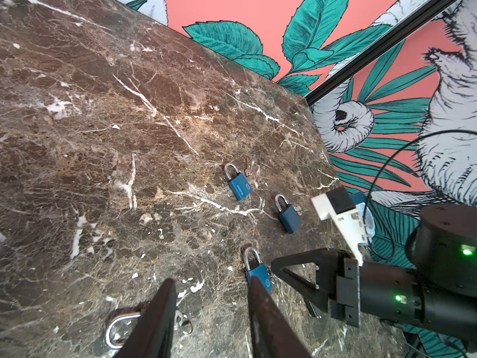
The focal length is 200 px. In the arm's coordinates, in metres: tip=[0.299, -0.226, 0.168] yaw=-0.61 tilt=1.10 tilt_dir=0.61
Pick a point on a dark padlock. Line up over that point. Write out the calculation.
Dark padlock: at (120, 328)
Going straight down, the gripper lands at: (121, 295)
Offset right in the picture ≈ 0.005 m
Offset up in the picture ≈ -0.026 m
Picture right, in the arm's axes = (cos(yaw), sin(yaw)) = (cos(-0.61), sin(-0.61)) = (0.820, -0.573)
Picture up, in the arm's axes = (-sin(yaw), cos(yaw)) = (0.573, 0.820)
Move = offset right × picture right + offset up × picture up = 0.005 × (0.820, -0.573) + (-0.026) × (0.573, 0.820) = (-0.011, -0.024) m
Target = tip + move = (0.299, -0.226) + (-0.011, -0.024) = (0.288, -0.250) m
Length of the move = √((-0.011)² + (-0.024)²) = 0.026 m
Already lined up (within 0.02 m)? 0.026 ≥ 0.02, so no
